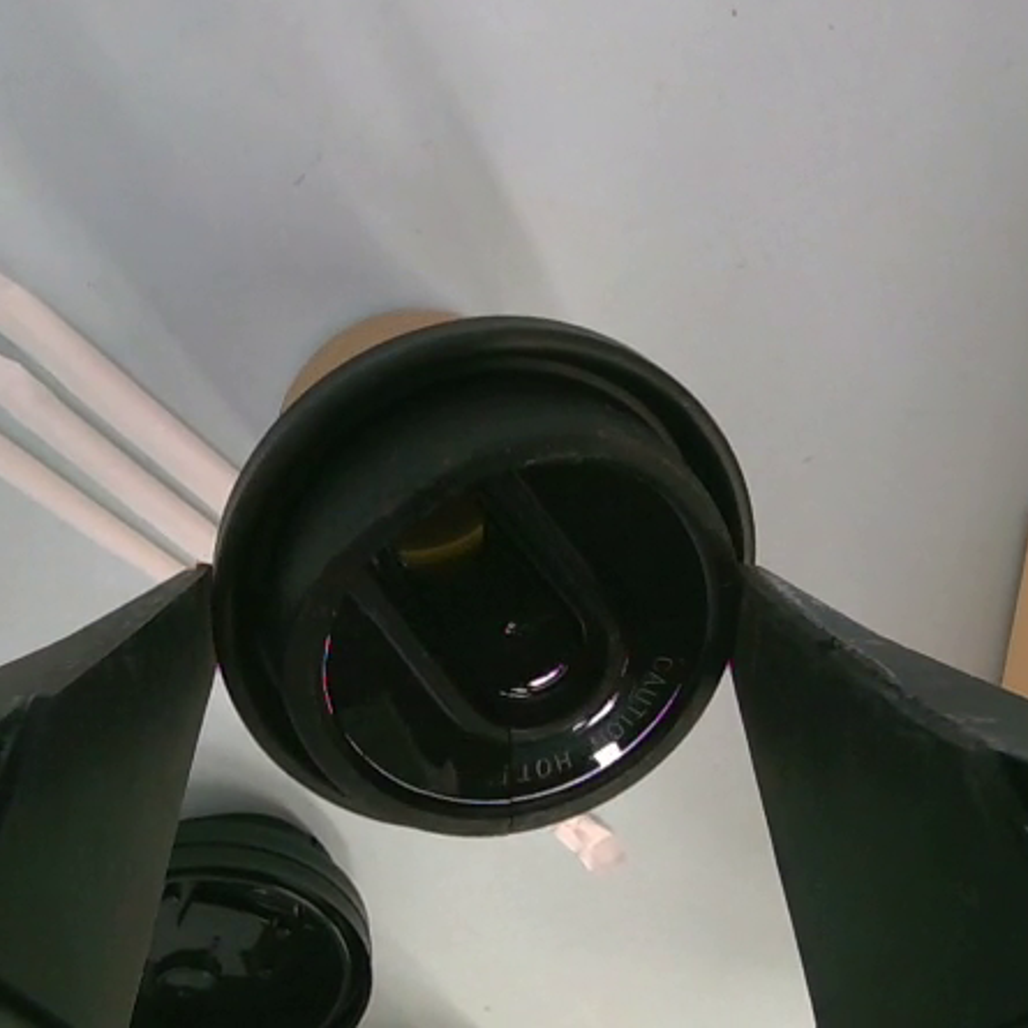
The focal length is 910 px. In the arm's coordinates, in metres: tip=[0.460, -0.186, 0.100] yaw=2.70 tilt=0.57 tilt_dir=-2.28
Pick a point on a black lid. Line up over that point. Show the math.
Black lid: pixel (483, 578)
Where the gripper would land: (467, 588)
Error right in the picture ≈ 0.001 m
Error up in the picture ≈ 0.006 m
Picture right, in the arm's axes = (cos(yaw), sin(yaw)) = (cos(2.70), sin(2.70)) = (-0.904, 0.427)
Picture up, in the arm's axes = (-sin(yaw), cos(yaw)) = (-0.427, -0.904)
Move = error right × picture right + error up × picture up = 0.001 × (-0.904, 0.427) + 0.006 × (-0.427, -0.904) = (-0.003, -0.005) m
Target = tip + move = (0.460, -0.186) + (-0.003, -0.005) = (0.457, -0.191) m
Length of the move = √((-0.003)² + (-0.005)²) = 0.006 m
Already lined up (within 0.02 m)? 0.006 < 0.02, so yes
